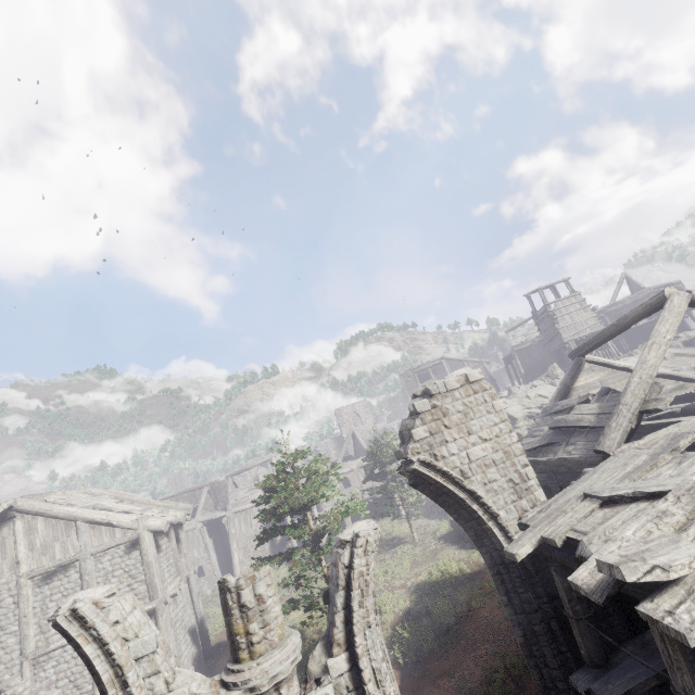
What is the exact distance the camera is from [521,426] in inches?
903

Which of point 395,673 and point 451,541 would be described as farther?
point 451,541

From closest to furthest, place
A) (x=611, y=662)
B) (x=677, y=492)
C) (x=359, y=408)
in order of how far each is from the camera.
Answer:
(x=677, y=492), (x=611, y=662), (x=359, y=408)

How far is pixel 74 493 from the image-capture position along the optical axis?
18719 mm

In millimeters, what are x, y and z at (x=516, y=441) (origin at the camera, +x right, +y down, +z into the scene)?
(4404, 2450, 9062)

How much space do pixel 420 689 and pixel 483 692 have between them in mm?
2195

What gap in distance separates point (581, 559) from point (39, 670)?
1988 cm

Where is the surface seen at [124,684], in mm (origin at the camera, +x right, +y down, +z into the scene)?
(-3402, 5140, 5297)

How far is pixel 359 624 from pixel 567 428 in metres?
7.91

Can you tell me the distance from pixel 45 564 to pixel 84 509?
2.32m

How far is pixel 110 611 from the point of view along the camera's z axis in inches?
225

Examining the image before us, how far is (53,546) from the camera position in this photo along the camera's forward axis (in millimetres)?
15047

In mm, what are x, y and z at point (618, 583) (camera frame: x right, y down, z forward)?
(3259, 2841, 4180)

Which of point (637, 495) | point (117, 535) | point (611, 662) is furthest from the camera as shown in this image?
point (117, 535)

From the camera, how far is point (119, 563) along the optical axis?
15047mm

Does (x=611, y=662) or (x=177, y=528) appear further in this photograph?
(x=177, y=528)

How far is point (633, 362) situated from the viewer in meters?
22.8

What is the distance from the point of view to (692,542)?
4.07m

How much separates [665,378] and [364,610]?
14.2m

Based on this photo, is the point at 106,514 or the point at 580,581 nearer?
the point at 580,581

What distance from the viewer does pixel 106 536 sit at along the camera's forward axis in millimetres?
15383

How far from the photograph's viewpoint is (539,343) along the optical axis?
134 ft

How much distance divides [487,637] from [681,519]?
432 inches
